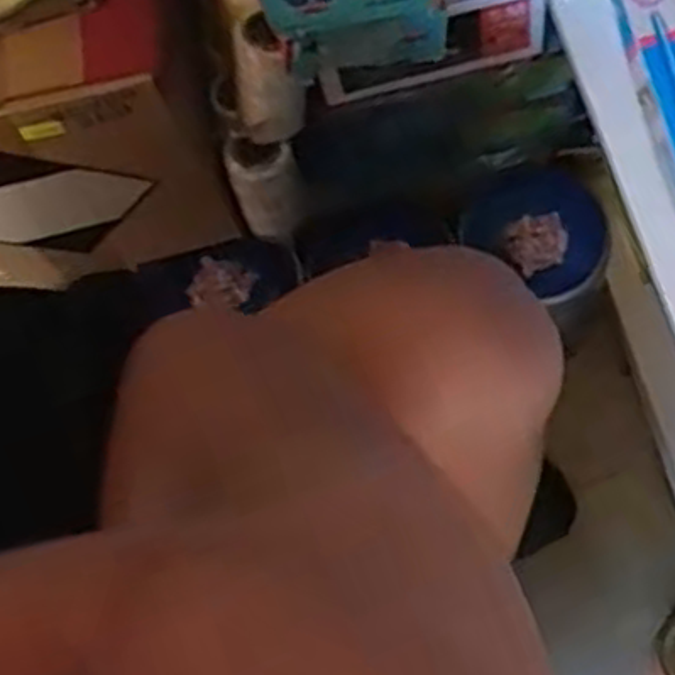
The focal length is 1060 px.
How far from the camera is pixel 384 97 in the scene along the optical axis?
69.6 cm

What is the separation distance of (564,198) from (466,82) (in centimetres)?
15.2

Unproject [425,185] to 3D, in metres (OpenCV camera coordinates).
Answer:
(0.067, -0.116, 0.802)

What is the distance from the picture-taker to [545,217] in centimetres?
79.2

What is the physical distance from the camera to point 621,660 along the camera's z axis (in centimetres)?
85.1

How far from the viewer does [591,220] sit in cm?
79.2

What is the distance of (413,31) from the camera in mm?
570

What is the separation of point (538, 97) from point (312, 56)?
0.693 feet

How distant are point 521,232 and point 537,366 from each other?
0.36m

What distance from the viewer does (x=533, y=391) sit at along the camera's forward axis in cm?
44.9

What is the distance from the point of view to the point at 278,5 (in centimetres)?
54.4

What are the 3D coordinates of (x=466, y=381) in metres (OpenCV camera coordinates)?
(0.052, 0.017, 0.428)

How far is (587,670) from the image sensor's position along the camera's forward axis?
0.86m

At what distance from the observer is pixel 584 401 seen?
2.937ft

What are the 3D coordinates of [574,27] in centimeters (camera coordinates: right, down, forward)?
(15.0, -19.7, 64.3)
